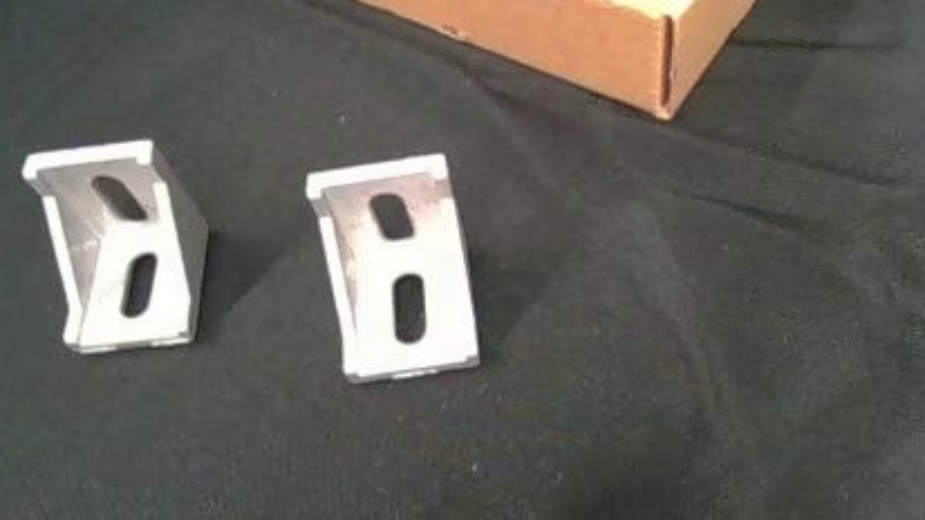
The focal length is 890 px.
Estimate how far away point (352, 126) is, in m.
0.282
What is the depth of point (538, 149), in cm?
27.0
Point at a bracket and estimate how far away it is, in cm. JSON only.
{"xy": [126, 229], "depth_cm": 25.5}
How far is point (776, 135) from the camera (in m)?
0.264
